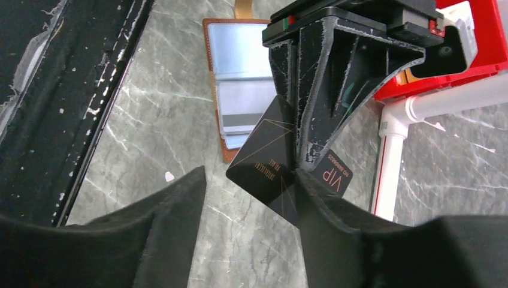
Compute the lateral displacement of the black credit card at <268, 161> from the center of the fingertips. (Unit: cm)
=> Right by 1.1cm
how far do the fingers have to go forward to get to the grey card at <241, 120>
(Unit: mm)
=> Approx. 118mm
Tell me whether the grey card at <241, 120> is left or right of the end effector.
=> Left
